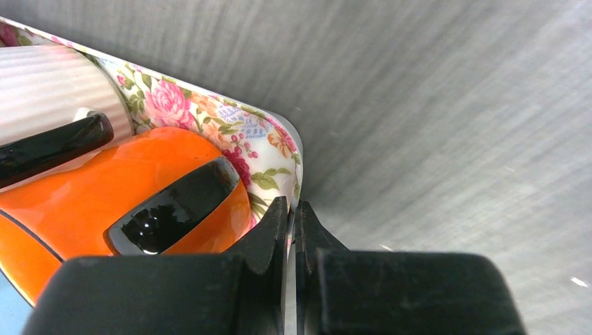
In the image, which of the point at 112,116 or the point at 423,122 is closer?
the point at 423,122

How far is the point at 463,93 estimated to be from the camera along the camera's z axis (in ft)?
0.32

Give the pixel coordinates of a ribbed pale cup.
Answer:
(49,84)

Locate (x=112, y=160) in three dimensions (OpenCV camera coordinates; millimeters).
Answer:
(-80, -4, 130)

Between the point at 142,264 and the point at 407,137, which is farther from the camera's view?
the point at 407,137

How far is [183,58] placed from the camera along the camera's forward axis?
14.9 centimetres

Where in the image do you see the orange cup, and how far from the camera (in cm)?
(105, 188), 11.7 cm

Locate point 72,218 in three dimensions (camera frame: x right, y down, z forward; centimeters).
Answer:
(-7.9, 1.7, 10.5)

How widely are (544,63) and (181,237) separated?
0.13 m

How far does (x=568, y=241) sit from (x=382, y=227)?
0.07 meters

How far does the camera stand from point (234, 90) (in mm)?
143

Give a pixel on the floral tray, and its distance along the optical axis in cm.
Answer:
(276, 136), 13.9 cm

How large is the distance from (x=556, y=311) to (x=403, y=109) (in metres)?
0.10

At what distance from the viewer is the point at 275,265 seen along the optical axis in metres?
0.07

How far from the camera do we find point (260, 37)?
0.12 metres

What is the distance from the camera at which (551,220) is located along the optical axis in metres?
0.10

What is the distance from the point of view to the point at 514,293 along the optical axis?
0.409 ft

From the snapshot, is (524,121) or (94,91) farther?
(94,91)

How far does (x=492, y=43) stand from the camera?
88 mm

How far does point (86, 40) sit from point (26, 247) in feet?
0.44
